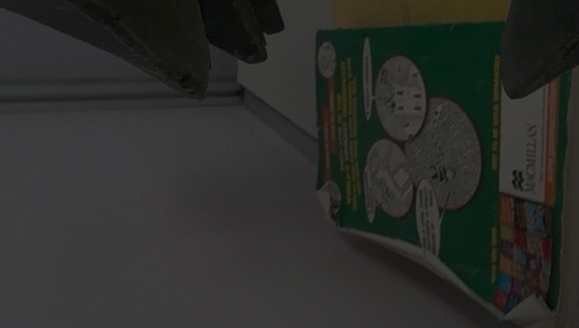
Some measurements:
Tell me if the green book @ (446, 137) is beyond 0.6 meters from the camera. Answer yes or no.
No
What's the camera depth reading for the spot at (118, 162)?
0.482 meters
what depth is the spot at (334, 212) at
0.356 meters
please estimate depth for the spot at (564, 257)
0.200 meters
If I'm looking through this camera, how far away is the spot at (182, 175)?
0.463 meters
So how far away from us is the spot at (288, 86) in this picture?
0.507 meters
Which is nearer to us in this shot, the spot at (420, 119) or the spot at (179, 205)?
The spot at (420, 119)
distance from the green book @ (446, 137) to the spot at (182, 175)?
0.270 meters
